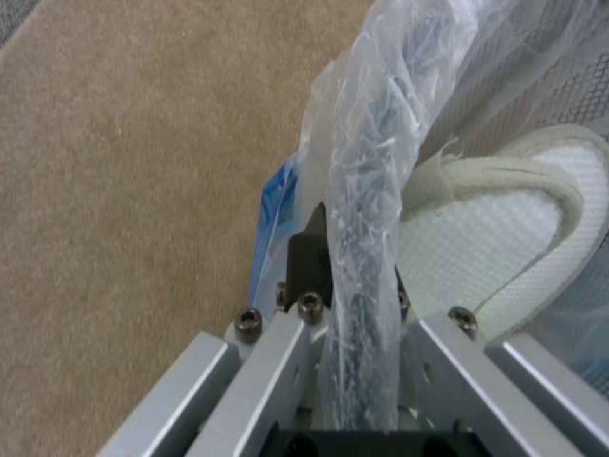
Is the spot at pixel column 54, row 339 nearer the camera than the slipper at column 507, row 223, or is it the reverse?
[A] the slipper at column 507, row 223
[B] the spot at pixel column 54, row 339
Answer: A
